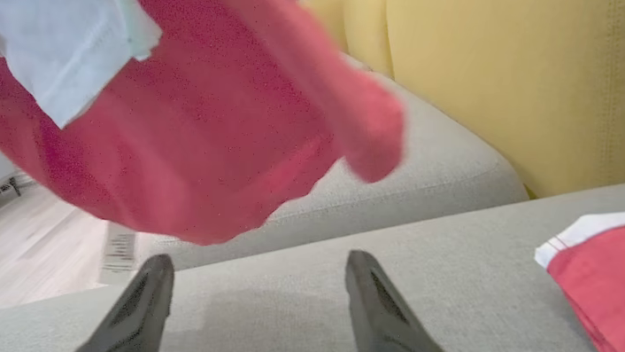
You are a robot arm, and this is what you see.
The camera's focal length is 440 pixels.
Input: how far away is the yellow backrest near 573,10 from the camera in this shot
[A] 544 millimeters
[B] 300 millimeters
[C] 165 millimeters
Output: [A] 544 millimeters
Input: Work out how far the spot at pixel 231,307 is from the camera's viewpoint.
[A] 154 millimeters
[B] 335 millimeters
Output: [B] 335 millimeters
Input: Please report the distance between the lens and the spot at pixel 266,277.
[A] 1441 millimeters
[B] 375 millimeters
[C] 735 millimeters
[D] 191 millimeters
Output: [B] 375 millimeters
Input: Of the spot at pixel 500,109 and the spot at pixel 320,300, which lies nearer to the camera?
[A] the spot at pixel 320,300
[B] the spot at pixel 500,109
Output: [A] the spot at pixel 320,300
Input: farther from camera: the spot at pixel 537,131 or the spot at pixel 249,338?
[A] the spot at pixel 249,338
[B] the spot at pixel 537,131
Output: [B] the spot at pixel 537,131
Input: The spot at pixel 44,211 is less than 4000 millimeters from camera, true?
[A] Yes
[B] No
Output: [A] Yes
Input: How long would a straight line from the spot at pixel 231,307 to the yellow backrest near 573,10 be?
[A] 498 millimeters
[B] 222 millimeters
[C] 333 millimeters
[D] 746 millimeters
Output: [A] 498 millimeters
Input: How much distance lies between the spot at pixel 500,109 and the spot at pixel 537,131, point to point?
[A] 35 millimeters
[B] 62 millimeters
[C] 20 millimeters
[D] 109 millimeters
Output: [D] 109 millimeters
